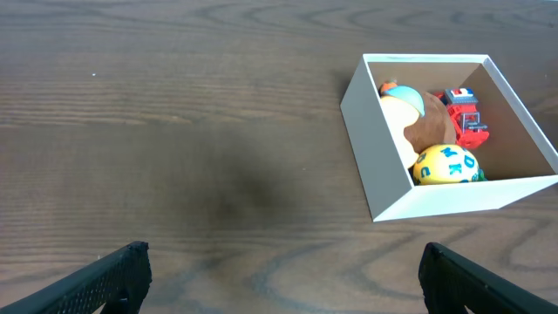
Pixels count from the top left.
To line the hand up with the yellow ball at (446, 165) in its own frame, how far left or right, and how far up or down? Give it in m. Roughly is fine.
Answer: Right 0.18 metres; down 0.07 metres
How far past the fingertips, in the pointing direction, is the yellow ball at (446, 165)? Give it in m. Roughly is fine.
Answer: ~0.21 metres
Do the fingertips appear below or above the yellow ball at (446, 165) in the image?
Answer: Below
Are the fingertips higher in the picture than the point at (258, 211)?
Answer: No
